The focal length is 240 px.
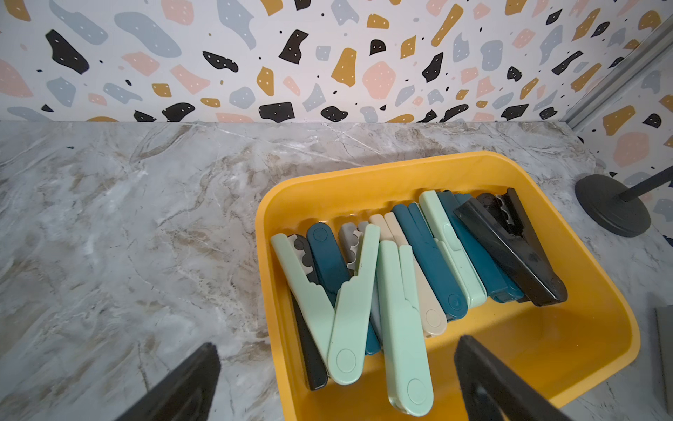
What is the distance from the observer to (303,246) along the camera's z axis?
25.6cm

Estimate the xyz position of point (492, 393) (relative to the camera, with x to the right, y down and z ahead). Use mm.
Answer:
(49, 50, 72)

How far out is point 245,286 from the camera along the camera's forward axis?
0.259 metres

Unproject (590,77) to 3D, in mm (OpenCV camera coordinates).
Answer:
(495, -255, 454)

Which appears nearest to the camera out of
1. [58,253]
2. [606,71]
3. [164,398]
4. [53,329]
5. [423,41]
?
[164,398]

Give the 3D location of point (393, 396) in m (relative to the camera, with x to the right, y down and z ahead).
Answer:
(0.049, 0.134, 0.190)

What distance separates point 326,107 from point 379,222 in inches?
8.82

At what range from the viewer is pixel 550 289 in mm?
247

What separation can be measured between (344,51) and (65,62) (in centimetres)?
34.1

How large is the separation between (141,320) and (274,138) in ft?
0.875

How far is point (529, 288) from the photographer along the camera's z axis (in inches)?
10.19

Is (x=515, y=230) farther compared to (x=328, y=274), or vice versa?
(x=515, y=230)

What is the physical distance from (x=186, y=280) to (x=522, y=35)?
0.566 m

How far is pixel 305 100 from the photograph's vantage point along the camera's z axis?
15.04 inches

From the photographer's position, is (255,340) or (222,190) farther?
(222,190)

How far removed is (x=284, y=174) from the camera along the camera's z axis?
13.20 inches

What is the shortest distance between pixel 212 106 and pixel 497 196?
42.7cm

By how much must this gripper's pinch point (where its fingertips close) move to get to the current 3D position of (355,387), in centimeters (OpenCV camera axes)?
(2.2, 10.2, 13.3)

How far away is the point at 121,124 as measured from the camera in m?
0.334

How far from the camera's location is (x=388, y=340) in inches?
8.23

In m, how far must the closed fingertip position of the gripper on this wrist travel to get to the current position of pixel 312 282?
0.126

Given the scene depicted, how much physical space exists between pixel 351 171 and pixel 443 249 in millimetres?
138

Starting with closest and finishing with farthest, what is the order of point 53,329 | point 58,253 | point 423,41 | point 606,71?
point 53,329 → point 58,253 → point 423,41 → point 606,71

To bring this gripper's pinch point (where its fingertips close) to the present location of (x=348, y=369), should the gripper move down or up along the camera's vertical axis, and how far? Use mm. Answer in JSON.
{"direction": "down", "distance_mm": 62}

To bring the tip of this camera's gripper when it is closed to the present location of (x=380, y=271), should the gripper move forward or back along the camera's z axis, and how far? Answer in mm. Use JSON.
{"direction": "forward", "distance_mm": 141}

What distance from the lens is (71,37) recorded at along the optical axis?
263 mm

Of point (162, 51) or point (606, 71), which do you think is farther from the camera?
point (606, 71)
